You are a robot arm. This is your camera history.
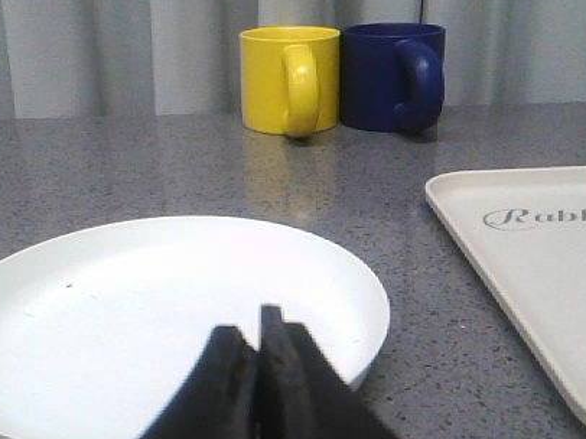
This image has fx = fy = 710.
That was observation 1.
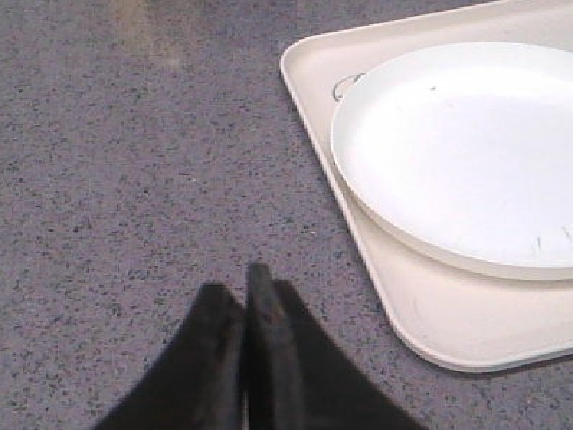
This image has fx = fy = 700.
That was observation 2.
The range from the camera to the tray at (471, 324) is 32.3 centimetres.
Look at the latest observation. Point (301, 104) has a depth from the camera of 42.7 centimetres.
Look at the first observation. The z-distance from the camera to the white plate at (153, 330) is 31.3 centimetres.
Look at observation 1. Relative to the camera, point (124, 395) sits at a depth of 26.7 centimetres.
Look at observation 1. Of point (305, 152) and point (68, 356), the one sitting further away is point (305, 152).
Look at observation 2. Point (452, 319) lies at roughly 32.5 centimetres from the camera.
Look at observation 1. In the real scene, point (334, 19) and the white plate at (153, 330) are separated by 44.3 centimetres, point to point.
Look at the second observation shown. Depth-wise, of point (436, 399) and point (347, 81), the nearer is point (436, 399).
